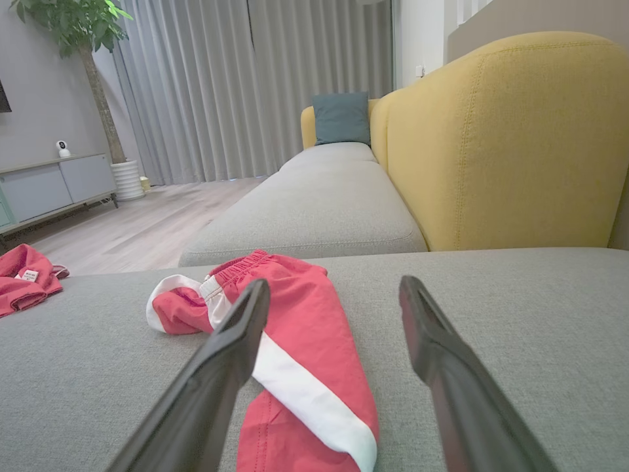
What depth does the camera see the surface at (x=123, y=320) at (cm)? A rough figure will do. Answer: approx. 37 cm
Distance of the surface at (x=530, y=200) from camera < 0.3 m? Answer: no
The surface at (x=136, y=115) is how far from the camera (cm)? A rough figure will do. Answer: approx. 387 cm
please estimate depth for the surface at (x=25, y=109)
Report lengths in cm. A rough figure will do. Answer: approx. 264 cm
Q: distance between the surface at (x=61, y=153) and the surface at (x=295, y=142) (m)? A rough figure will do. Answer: approx. 2.20 m
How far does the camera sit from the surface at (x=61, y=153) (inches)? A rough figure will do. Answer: approx. 113 in
